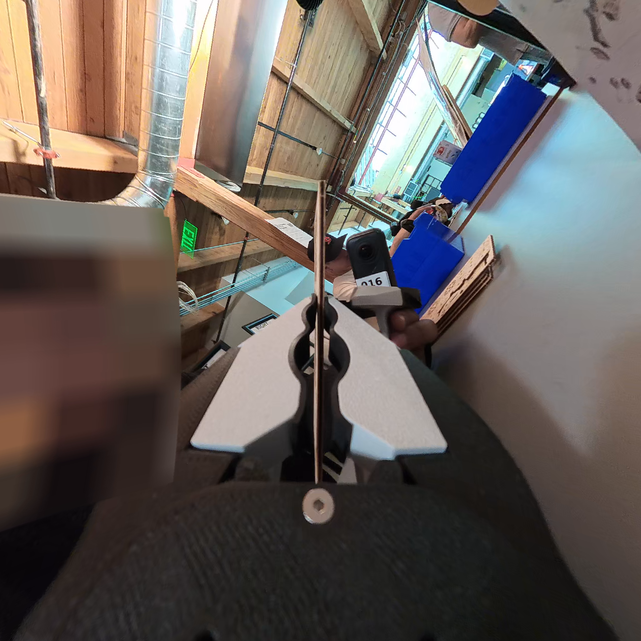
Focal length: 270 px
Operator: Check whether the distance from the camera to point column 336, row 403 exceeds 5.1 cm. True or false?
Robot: true
